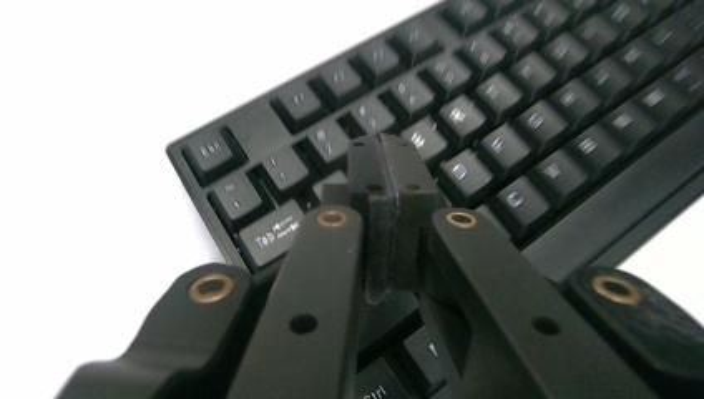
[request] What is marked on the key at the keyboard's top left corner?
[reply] It is marked with the letters "Esc" in a light colour.
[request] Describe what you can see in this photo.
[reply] A black computer keyboard lies at an angle on a plain white surface. A dark gripper reaches in from the bottom of the view, with its fingers covering part of the keyboard's left side.
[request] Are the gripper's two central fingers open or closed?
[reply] They are closed, with their tips pressed together.
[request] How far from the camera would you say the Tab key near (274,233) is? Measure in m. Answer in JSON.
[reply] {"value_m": 0.118}
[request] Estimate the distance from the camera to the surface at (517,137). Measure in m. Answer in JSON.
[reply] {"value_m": 0.134}
